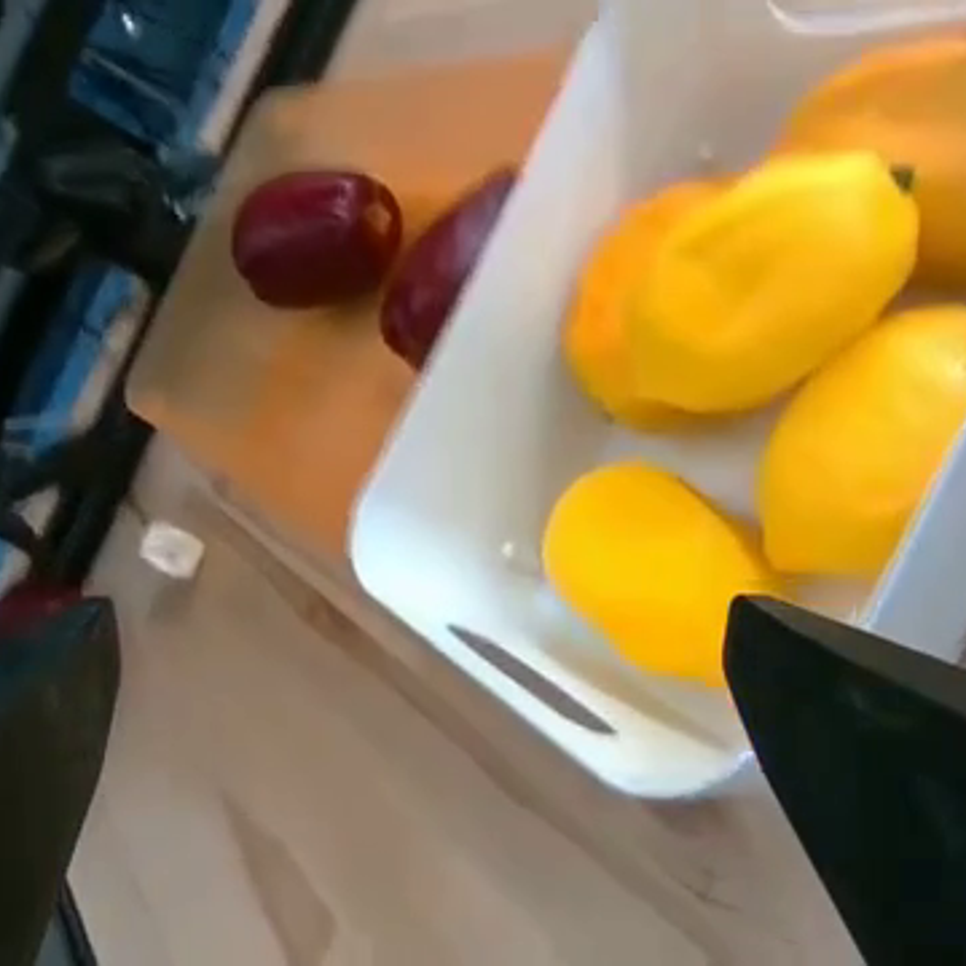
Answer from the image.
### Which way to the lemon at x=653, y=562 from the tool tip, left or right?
Right.

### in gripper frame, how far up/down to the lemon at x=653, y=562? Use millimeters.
Down 40 millimetres.

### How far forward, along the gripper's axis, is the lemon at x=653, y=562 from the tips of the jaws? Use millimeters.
104 millimetres.

